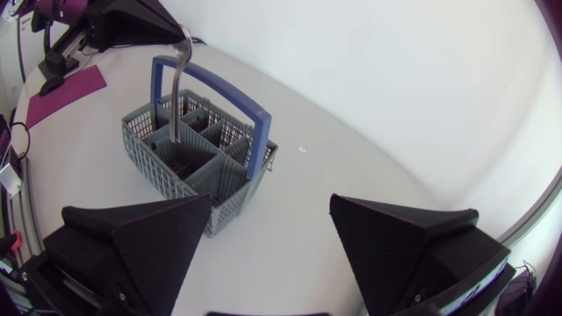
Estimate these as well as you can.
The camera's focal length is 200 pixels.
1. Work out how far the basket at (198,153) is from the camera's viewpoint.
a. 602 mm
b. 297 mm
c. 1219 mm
b
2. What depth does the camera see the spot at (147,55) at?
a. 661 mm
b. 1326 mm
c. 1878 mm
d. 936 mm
a
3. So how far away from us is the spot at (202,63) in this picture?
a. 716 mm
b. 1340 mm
a
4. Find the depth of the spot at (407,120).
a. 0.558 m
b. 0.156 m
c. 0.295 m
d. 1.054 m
a
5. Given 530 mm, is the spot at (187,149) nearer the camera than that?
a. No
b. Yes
b
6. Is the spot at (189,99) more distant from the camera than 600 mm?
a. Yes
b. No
b
